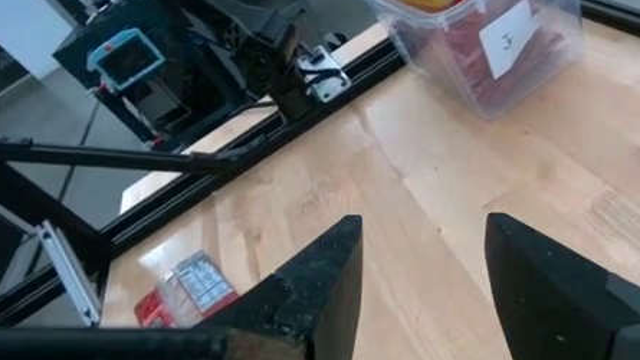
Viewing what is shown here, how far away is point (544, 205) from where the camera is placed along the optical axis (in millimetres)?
387

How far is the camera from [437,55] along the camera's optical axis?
48.1cm

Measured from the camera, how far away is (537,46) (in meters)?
0.450

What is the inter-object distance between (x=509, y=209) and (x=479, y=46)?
0.159 metres

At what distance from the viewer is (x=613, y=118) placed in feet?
1.326

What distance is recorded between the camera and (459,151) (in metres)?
0.488

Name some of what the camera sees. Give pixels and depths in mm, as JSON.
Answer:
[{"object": "tub", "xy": [519, 20], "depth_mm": 424}]

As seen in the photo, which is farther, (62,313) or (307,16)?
(307,16)

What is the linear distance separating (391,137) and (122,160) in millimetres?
356

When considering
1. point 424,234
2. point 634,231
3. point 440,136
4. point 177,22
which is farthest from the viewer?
point 177,22

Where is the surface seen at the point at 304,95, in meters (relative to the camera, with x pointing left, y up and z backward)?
(0.021, 0.121, -0.670)

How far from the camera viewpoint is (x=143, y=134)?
284.4cm

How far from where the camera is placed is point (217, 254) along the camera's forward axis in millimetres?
598

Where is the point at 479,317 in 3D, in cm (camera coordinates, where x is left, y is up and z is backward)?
(-12.5, -10.7, -35.5)

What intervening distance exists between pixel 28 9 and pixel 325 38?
3345 millimetres

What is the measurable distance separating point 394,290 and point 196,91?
2594 mm

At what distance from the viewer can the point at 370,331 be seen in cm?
40.3

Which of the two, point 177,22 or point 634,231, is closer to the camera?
point 634,231
